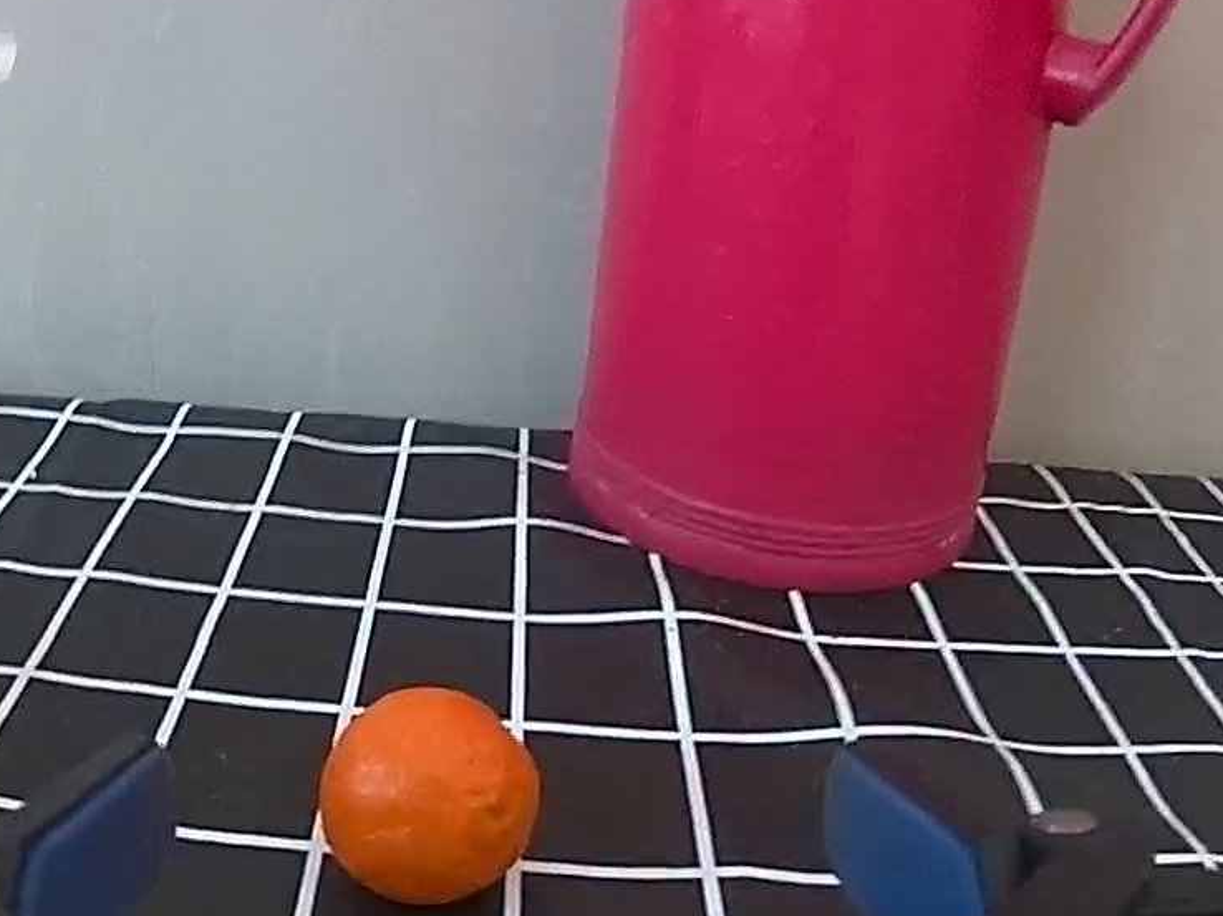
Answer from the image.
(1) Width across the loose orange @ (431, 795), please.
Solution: 3.9 cm.
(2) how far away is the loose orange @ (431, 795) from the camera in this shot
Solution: 20.5 cm.
